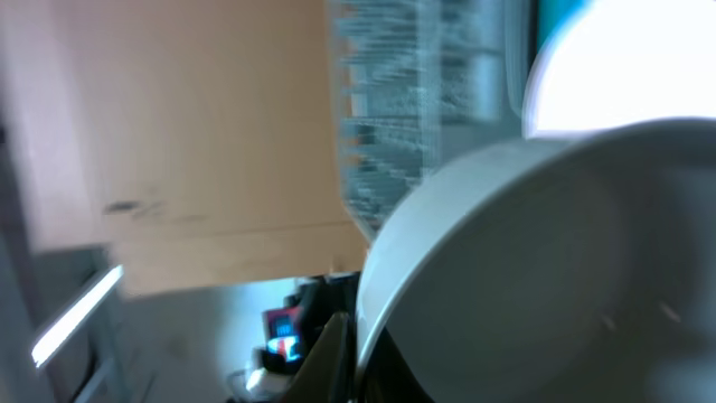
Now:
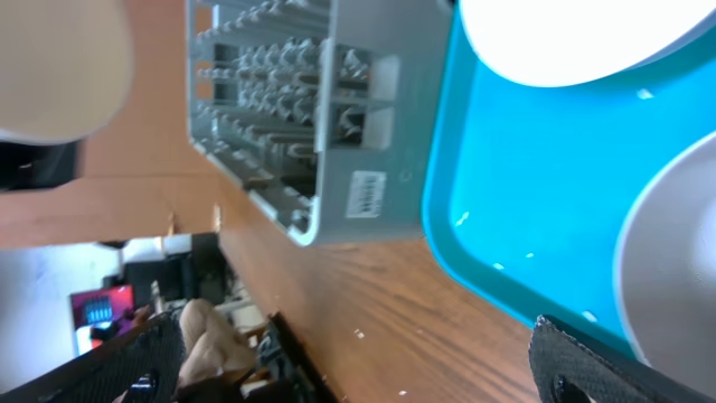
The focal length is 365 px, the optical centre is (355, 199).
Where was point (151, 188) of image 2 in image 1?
[316, 236]
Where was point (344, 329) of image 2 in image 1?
hidden
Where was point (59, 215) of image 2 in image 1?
[256, 260]
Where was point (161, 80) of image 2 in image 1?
[319, 149]
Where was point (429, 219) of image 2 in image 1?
hidden
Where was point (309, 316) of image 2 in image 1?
hidden
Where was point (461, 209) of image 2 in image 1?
hidden
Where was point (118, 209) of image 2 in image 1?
[293, 254]
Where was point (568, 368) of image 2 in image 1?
on the gripper
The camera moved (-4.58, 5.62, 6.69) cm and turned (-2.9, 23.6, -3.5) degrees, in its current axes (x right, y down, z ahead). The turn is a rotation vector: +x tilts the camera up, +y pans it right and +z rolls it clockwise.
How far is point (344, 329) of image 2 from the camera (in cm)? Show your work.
In image 1: hidden, so can't triangulate
Depth ≈ 42.1 cm
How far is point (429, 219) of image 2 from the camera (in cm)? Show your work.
In image 1: hidden, so can't triangulate
Depth ≈ 27.0 cm
